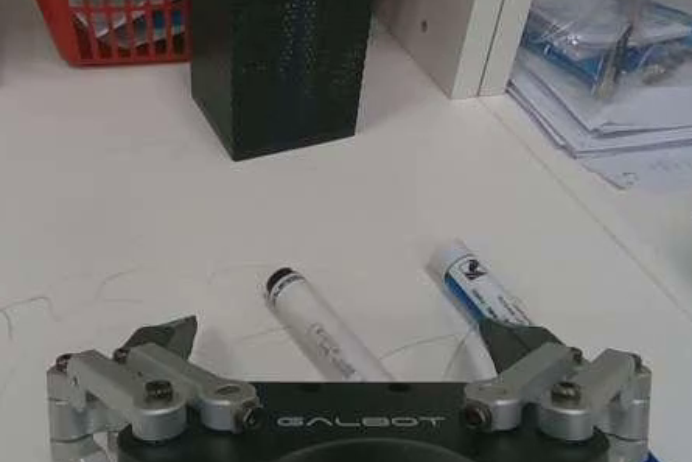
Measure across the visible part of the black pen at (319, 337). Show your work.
True size ≈ 1.8 cm
Endpoints: (303, 352), (340, 319)
Size in pixels = √((340 − 303)² + (352 − 319)²) = 50 px
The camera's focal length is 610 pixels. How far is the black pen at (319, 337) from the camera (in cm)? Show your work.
Depth = focal length × true size ÷ size in pixels = 610 × 1.8 ÷ 50 = 22.0 cm
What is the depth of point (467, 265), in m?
0.24
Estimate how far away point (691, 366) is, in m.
0.23
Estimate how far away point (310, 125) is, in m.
0.32
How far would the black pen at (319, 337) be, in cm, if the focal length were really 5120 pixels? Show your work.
Depth = focal length × true size ÷ size in pixels = 5120 × 1.8 ÷ 50 = 184.3 cm
